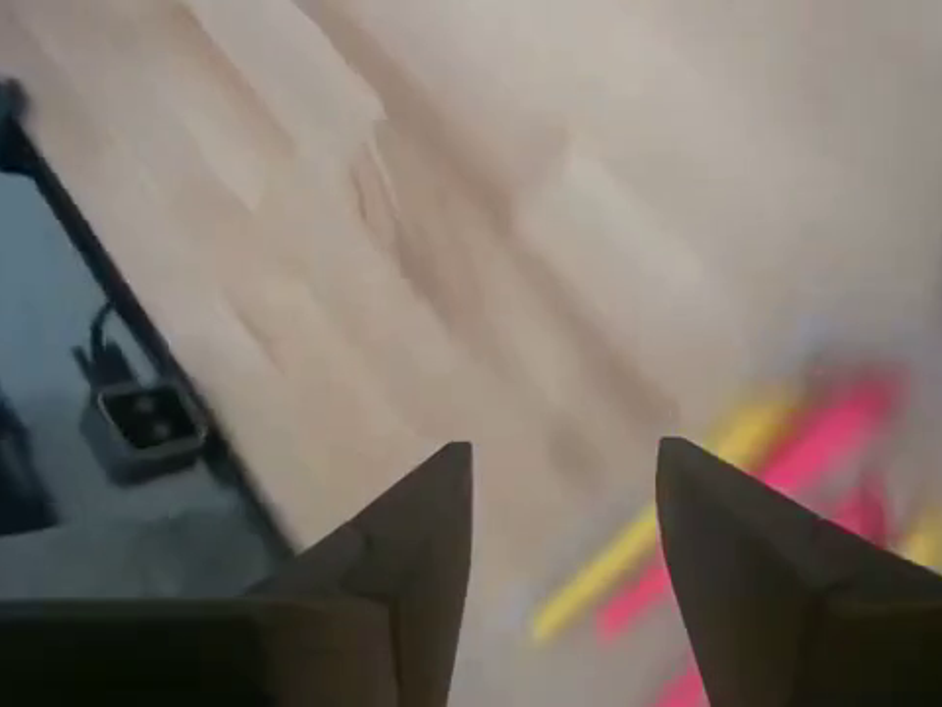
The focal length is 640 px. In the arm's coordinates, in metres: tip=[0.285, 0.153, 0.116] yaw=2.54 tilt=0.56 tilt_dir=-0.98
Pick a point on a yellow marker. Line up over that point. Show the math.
Yellow marker: pixel (742, 440)
Where the gripper would land: (727, 359)
Gap right in the image ≈ 0.008 m
Gap up in the image ≈ -0.026 m
Image right, in the arm's axes = (cos(yaw), sin(yaw)) = (cos(2.54), sin(2.54)) = (-0.824, 0.566)
Image up, in the arm's axes = (-sin(yaw), cos(yaw)) = (-0.566, -0.824)
Move = gap right * image right + gap up * image up = 0.008 * (-0.824, 0.566) + (-0.026) * (-0.566, -0.824) = (0.008, 0.026) m
New position = tip + move = (0.285, 0.153) + (0.008, 0.026) = (0.293, 0.179) m
Distance to move = sqrt(0.008^2 + 0.026^2) = 0.027 m
Lined up already (within 0.02 m)? 0.027 >= 0.02, so no
